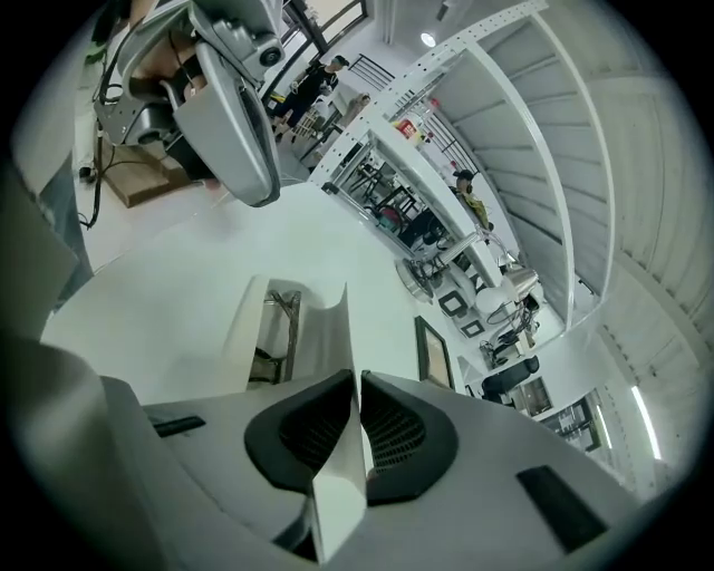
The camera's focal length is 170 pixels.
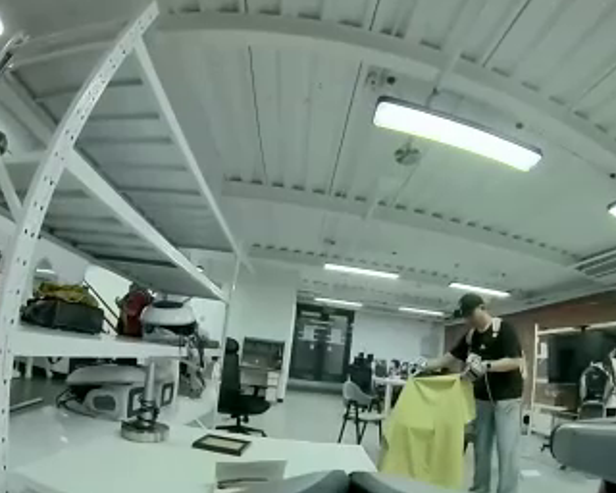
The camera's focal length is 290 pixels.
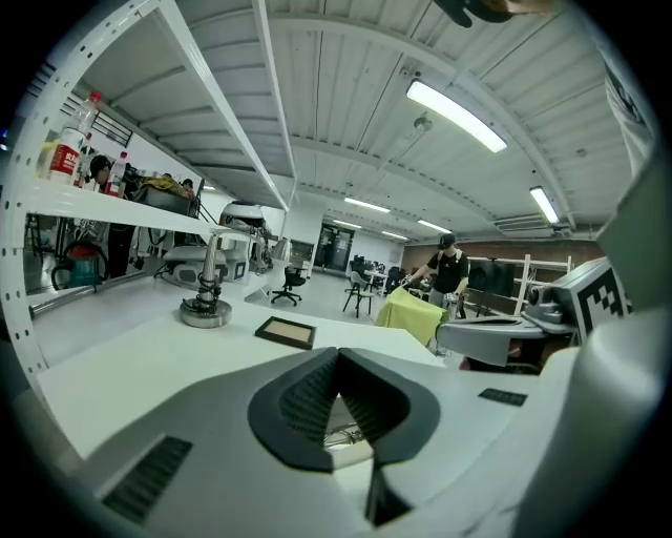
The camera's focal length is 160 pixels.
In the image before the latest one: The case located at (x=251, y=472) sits 490 mm from the camera.
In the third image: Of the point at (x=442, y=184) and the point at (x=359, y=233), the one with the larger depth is the point at (x=359, y=233).
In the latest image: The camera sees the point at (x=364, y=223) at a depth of 4367 mm.
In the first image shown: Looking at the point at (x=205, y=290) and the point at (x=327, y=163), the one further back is the point at (x=327, y=163).
